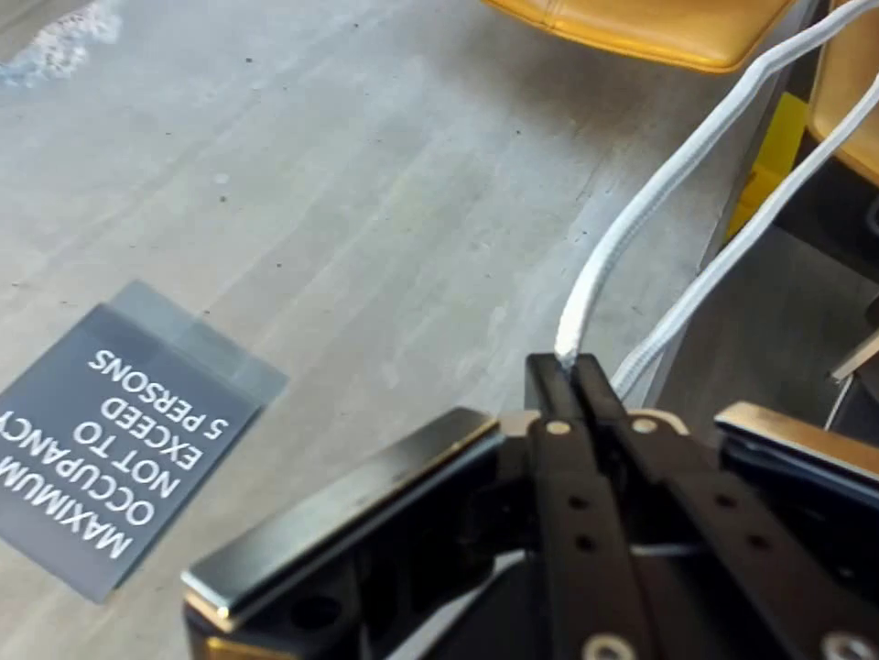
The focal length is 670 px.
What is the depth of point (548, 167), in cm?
77.6
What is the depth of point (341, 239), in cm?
65.6
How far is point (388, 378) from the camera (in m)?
0.591
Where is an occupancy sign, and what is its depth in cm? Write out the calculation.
Position in the image: (108, 440)
Opposite edges: (27, 369), (189, 500)
Span in pixels = sqrt((189 - 27)**2 + (500 - 369)**2) = 208 px
True span ~ 16.6 cm
Distance from the camera = focal length * true span / span in pixels = 670 * 16.6 / 208 = 53.5 cm
